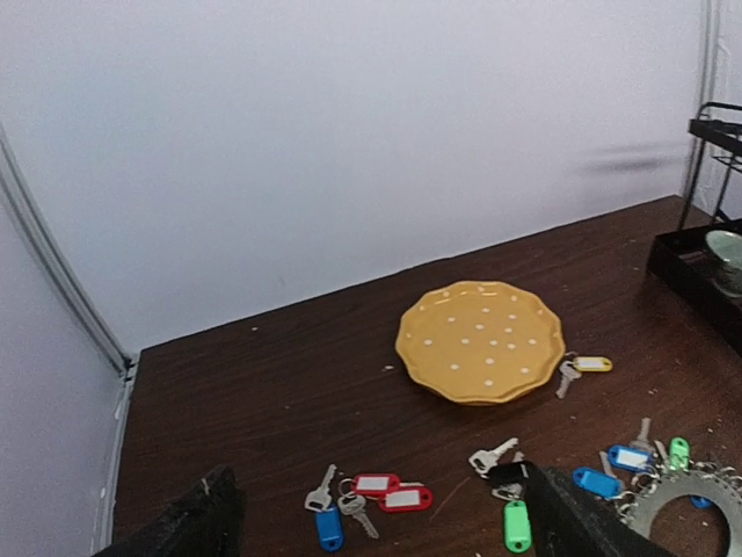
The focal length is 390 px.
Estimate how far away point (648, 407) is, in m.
0.341
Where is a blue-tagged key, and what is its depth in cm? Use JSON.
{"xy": [588, 478], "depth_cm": 29.7}
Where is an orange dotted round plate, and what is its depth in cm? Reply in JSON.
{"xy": [480, 342], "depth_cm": 44.7}
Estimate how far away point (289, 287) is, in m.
0.569
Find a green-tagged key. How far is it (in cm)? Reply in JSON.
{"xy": [518, 534], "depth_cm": 27.3}
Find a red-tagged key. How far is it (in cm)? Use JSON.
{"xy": [415, 498], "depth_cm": 31.7}
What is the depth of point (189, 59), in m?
0.360
